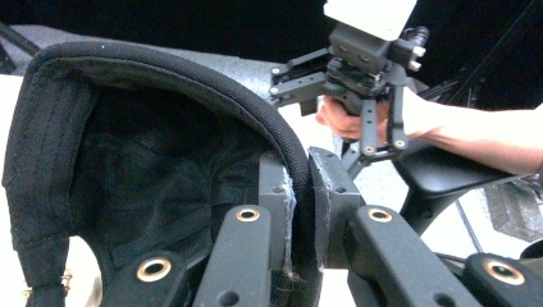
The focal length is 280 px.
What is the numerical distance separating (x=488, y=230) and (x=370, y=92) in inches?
56.69

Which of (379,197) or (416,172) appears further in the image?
(379,197)

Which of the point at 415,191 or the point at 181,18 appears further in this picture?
the point at 181,18

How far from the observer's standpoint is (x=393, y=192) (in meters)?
1.25

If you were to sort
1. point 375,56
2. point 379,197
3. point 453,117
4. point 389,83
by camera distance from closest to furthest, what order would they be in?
1. point 375,56
2. point 389,83
3. point 453,117
4. point 379,197

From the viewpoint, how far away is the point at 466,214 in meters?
1.29

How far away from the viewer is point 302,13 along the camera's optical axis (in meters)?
0.71

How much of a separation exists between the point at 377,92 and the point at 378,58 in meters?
0.03

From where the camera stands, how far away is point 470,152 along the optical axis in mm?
374

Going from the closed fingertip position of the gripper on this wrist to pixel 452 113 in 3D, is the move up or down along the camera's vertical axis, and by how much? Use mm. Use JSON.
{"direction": "up", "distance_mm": 57}

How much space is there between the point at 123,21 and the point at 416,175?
31.04 inches

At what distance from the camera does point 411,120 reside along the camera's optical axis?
31.5 centimetres

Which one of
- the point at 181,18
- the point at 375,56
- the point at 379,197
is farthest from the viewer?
the point at 379,197

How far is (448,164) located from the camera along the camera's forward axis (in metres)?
0.40

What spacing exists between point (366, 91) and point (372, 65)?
2.0 cm

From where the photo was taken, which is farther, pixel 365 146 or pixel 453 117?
pixel 453 117

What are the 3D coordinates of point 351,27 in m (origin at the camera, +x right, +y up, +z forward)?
(0.062, 0.096, 0.211)

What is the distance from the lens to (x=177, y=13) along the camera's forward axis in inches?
28.23

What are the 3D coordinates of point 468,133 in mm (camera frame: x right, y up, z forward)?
(255, 25, 355)

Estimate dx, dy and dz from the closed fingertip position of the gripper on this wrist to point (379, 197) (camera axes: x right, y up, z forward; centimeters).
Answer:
(47.3, -19.1, 111.0)

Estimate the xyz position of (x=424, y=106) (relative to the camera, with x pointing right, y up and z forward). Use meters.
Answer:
(0.179, 0.054, 0.320)

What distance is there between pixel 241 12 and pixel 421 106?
1.846ft

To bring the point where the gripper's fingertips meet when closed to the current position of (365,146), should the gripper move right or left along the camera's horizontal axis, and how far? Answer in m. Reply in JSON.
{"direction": "right", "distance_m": 0.060}

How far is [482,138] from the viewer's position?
0.36m

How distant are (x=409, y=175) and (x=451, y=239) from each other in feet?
3.55

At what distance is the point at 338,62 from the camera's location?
23.6 cm

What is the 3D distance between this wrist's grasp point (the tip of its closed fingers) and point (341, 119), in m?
0.17
